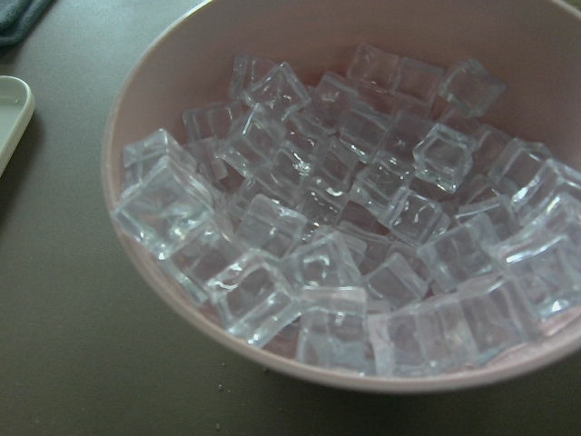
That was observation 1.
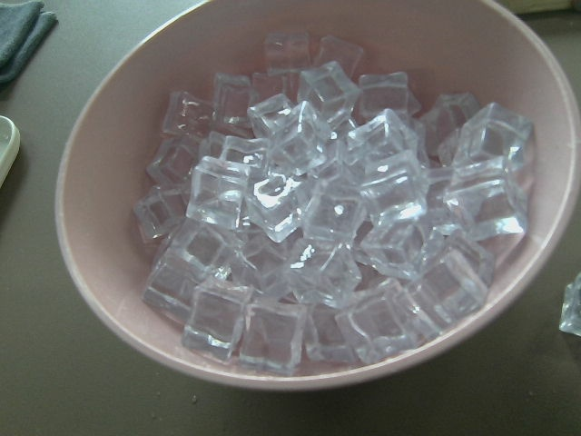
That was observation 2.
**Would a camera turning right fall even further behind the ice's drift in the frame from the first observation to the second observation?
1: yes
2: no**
1

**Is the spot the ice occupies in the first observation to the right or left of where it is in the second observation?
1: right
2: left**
1

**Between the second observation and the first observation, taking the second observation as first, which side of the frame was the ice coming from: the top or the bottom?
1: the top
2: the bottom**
2

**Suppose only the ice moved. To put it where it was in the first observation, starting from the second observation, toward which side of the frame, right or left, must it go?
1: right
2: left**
1

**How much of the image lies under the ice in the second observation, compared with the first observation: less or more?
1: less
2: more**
1

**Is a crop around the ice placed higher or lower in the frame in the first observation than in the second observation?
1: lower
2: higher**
2

